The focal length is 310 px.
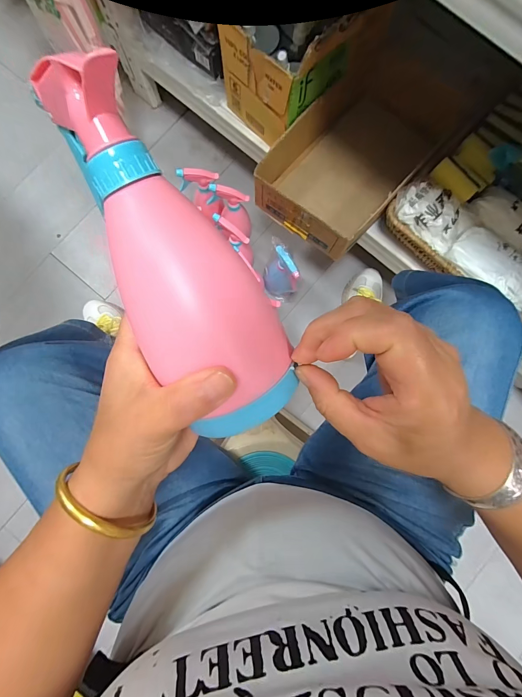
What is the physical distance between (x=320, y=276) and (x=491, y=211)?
0.412 meters

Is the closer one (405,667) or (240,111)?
(405,667)

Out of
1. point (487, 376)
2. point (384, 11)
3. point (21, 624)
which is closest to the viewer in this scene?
point (21, 624)

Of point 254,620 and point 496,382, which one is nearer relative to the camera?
point 254,620

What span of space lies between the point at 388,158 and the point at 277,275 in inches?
14.25

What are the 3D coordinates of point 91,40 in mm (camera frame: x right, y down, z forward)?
(-354, -644, 657)

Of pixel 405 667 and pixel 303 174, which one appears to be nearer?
pixel 405 667

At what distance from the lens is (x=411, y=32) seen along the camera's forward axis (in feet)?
2.046

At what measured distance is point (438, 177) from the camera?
64.1 centimetres

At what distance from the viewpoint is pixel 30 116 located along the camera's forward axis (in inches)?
37.96

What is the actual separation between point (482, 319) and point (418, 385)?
30.1cm

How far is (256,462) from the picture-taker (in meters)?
0.514

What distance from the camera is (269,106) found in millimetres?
635

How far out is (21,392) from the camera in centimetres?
35.4

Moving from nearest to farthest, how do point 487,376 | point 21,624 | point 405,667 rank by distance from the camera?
1. point 405,667
2. point 21,624
3. point 487,376

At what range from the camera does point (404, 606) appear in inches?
7.35

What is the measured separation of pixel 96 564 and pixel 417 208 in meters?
0.723

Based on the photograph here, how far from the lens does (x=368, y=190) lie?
0.732 meters

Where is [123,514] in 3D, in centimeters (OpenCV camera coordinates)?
(-8.5, 10.2, 19.4)

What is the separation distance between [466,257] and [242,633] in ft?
2.306

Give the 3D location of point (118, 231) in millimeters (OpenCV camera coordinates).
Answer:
(-69, -57, 153)

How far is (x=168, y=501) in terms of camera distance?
37.4cm

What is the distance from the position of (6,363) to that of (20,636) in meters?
0.283
